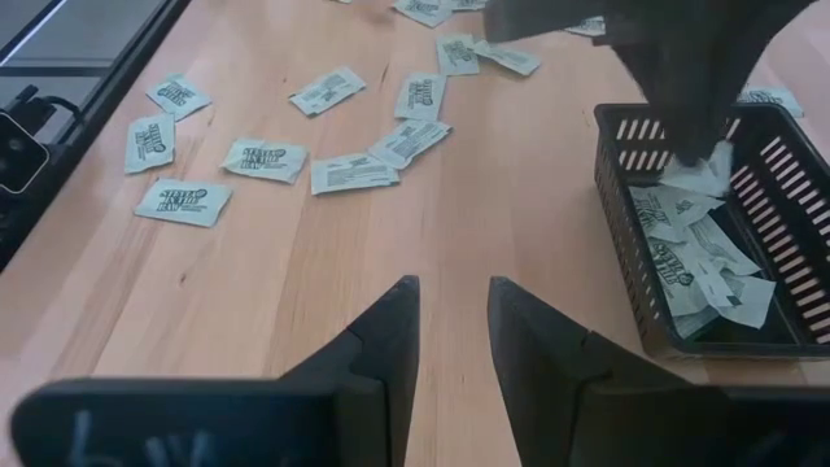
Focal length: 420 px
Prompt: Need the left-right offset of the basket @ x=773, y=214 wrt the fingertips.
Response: 20.4cm to the right

